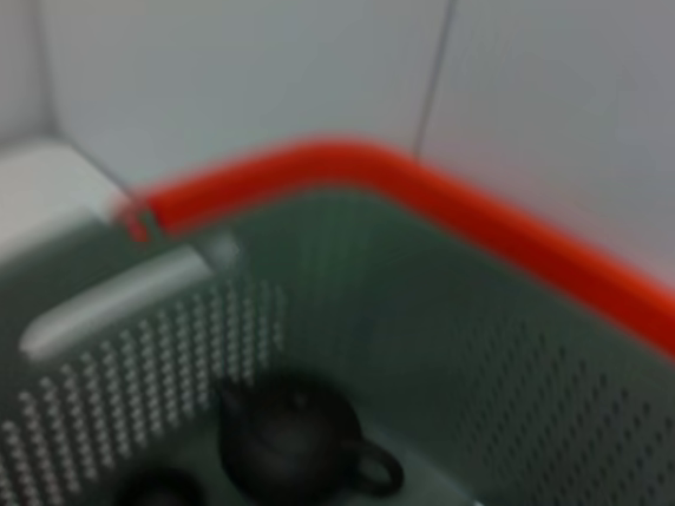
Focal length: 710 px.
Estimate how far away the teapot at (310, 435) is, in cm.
39.0
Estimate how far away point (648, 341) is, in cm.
29.1
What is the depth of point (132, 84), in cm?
55.2
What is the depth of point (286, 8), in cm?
40.5
